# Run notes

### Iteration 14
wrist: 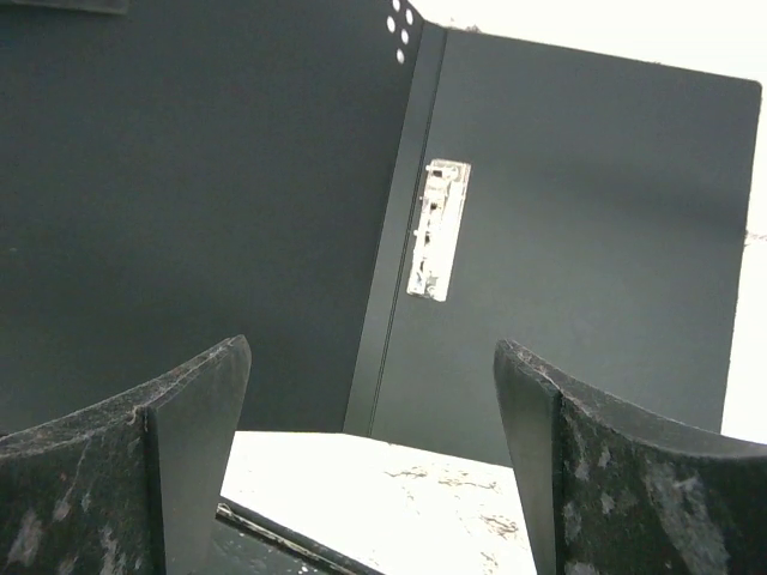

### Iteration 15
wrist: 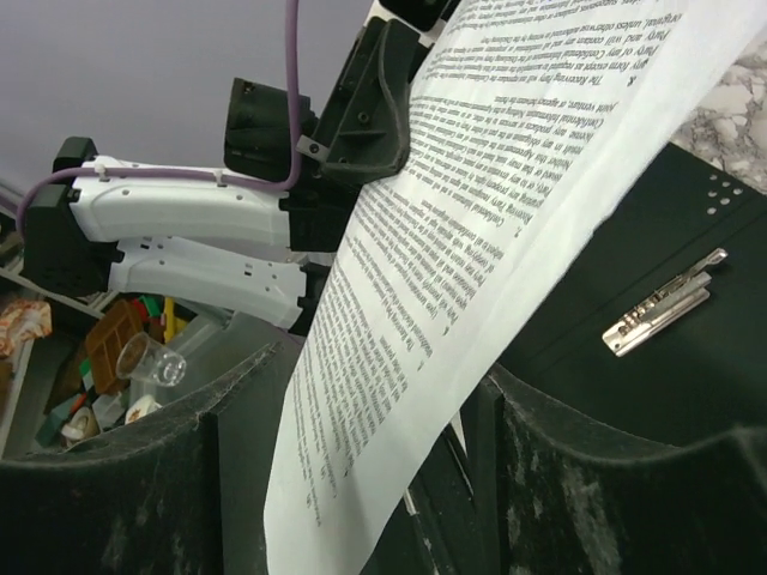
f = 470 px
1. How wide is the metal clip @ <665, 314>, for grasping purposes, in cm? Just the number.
3.1
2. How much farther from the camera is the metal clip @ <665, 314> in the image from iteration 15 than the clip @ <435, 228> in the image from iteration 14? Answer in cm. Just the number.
11.0
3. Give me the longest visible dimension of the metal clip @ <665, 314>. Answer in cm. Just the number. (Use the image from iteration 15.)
11.2
